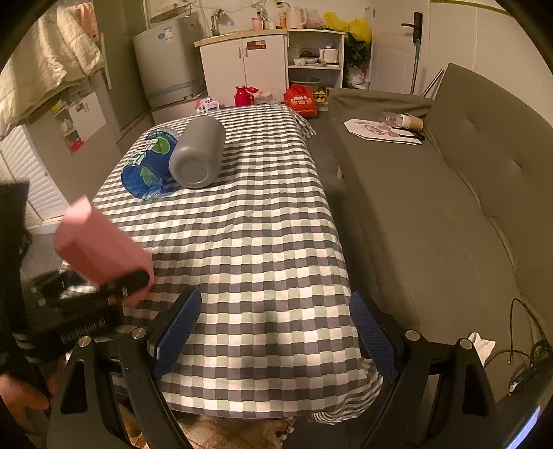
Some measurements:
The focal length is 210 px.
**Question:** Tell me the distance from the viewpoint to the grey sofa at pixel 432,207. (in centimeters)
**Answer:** 50.7 centimeters

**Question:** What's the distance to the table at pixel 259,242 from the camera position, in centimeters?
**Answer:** 20.9 centimeters

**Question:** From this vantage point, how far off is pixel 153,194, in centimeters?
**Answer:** 27.0 centimeters

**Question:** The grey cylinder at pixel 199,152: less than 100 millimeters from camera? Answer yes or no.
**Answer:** no

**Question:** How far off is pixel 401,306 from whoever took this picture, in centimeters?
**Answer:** 38.2 centimeters

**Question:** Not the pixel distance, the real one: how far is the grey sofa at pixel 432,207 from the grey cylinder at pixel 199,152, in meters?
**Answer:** 0.619 meters

